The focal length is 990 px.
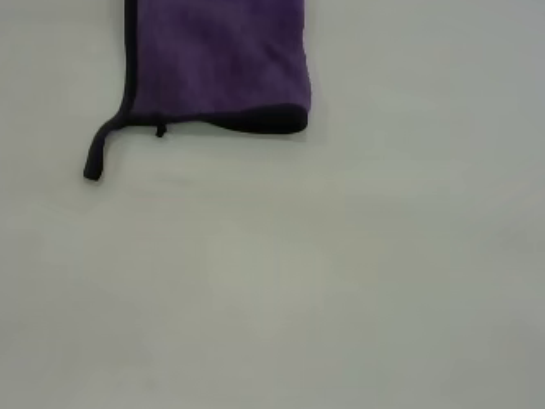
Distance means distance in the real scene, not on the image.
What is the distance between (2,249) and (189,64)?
0.156 meters

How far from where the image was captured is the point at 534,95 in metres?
0.603

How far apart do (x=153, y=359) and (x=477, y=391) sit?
163 mm

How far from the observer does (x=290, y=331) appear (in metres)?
0.511

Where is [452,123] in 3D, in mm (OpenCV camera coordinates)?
(105, -47, 588)

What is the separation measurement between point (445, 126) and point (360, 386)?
6.79 inches

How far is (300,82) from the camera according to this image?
1.900 ft

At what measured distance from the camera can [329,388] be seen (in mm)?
496

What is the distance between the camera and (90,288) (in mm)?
515

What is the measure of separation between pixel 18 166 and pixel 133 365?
0.451 ft

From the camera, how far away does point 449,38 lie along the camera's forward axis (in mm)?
621

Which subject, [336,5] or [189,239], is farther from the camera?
[336,5]

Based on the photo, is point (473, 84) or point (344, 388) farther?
point (473, 84)

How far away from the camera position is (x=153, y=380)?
0.492 m

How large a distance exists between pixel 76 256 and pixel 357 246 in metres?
0.151

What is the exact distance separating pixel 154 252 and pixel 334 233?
0.099 metres

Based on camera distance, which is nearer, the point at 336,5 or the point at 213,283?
the point at 213,283

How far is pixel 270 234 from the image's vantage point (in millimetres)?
540

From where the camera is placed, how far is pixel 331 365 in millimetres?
503

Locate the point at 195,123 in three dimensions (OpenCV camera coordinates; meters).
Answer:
(-0.044, -0.047, 0.575)

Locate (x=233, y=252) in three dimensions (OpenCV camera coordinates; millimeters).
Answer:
(-21, 26, 532)
